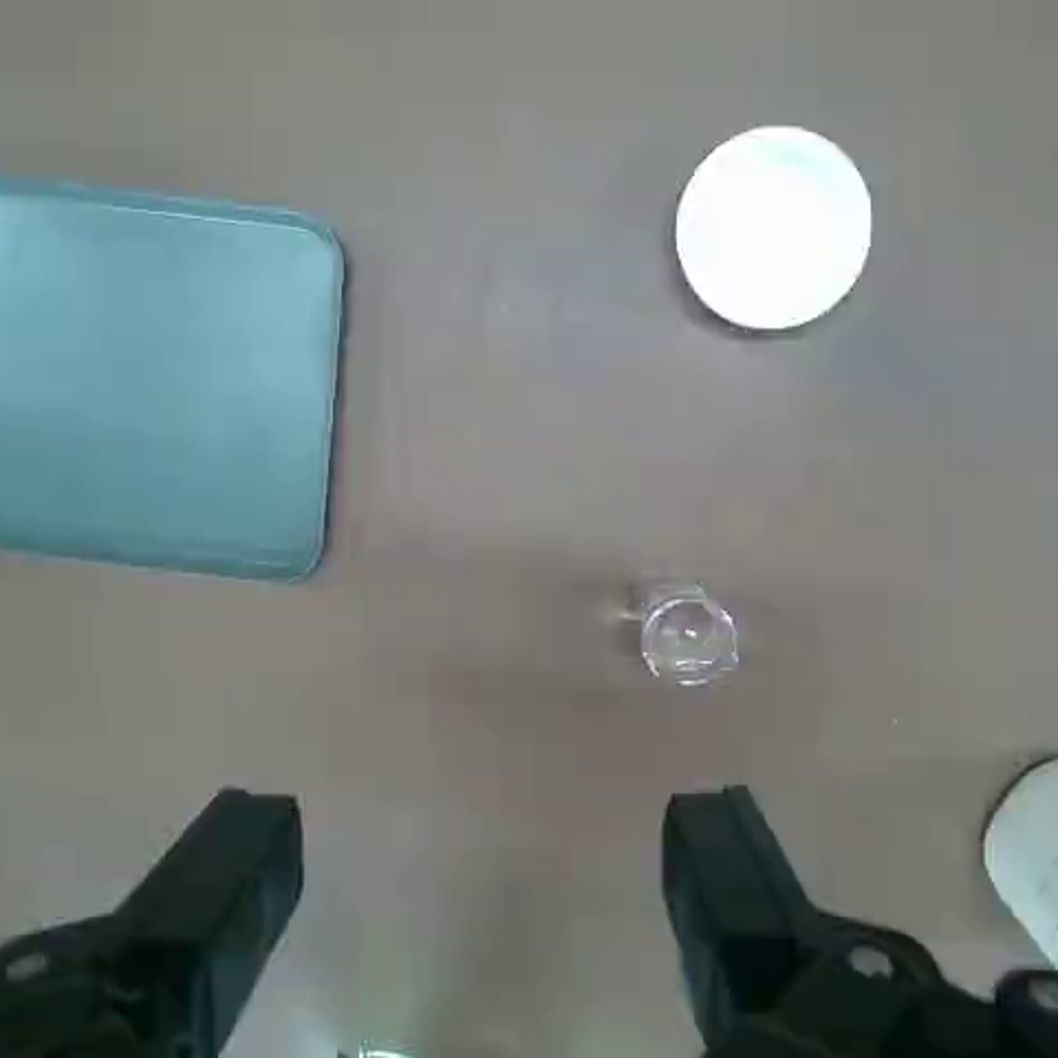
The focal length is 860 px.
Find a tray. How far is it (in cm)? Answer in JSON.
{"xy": [98, 364], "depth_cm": 58.3}
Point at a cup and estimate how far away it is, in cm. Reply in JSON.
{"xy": [688, 635], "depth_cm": 61.1}
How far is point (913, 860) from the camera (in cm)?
63.8
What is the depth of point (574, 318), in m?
0.575
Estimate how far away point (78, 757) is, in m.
0.638
